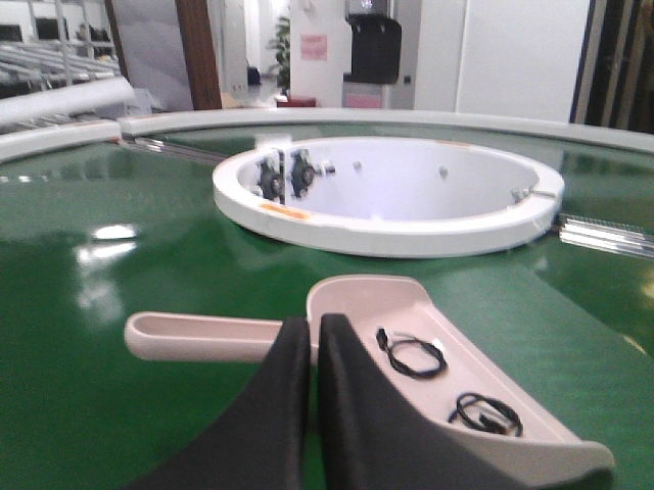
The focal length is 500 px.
Prompt: in the picture how much farther away the point at column 379, row 127 is than the point at column 450, row 311
Give it in cm. Roughly is fine.
Response: 111

Prompt: Tell me how far it is between the point at column 260, row 358 and the point at column 352, row 208. Give it in cm. Roughly is fine.
Response: 87

Prompt: For this image, determine the depth of the point at column 362, row 214. Give it in cm. Roughly is fine.
Response: 119

Prompt: Estimate the distance from the camera to the point at column 260, row 358. Give it in cm. Roughly is fine.
Response: 33

Prompt: What is the direct line distance between the point at column 272, row 421 and the point at column 379, row 127 (cm)? Roughly is fine.
Response: 160

Prompt: Give me the depth of the point at column 538, row 235. Give it in cm. Roughly is fine.
Response: 70

